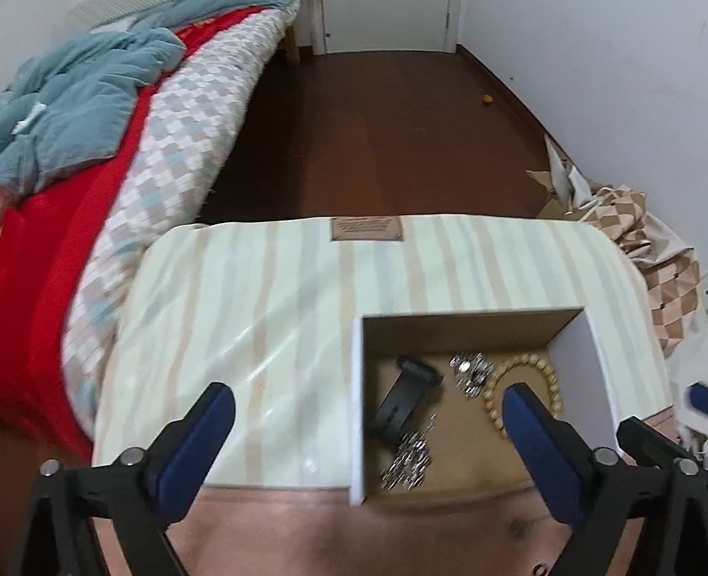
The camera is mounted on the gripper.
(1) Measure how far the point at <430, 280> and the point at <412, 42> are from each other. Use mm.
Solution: 2213
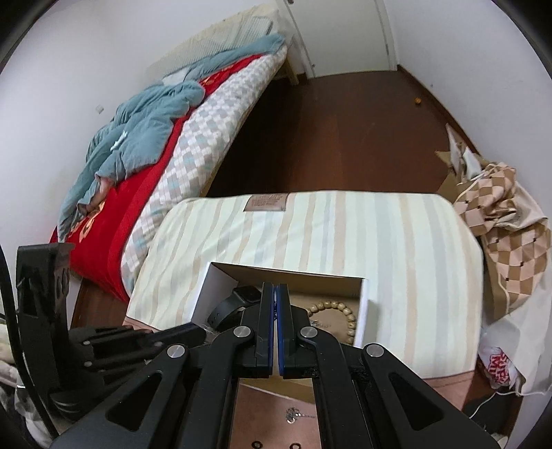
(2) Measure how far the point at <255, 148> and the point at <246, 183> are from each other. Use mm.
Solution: 320
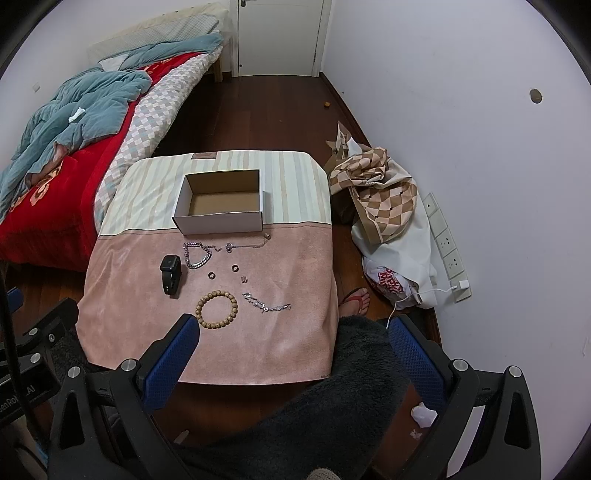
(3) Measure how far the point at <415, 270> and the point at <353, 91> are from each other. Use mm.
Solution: 1409
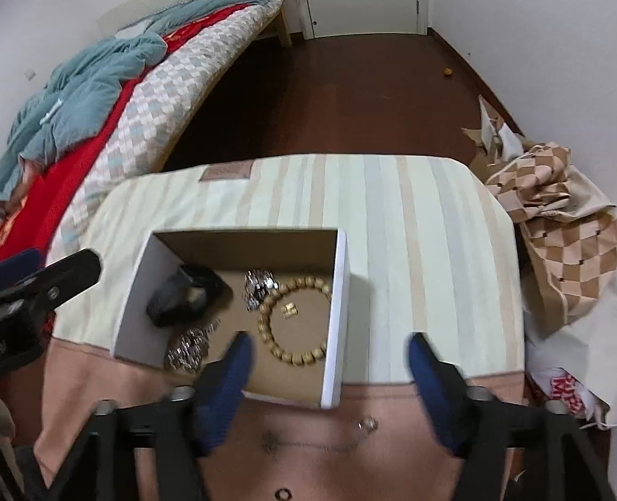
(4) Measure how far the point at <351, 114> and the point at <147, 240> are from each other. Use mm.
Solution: 1109
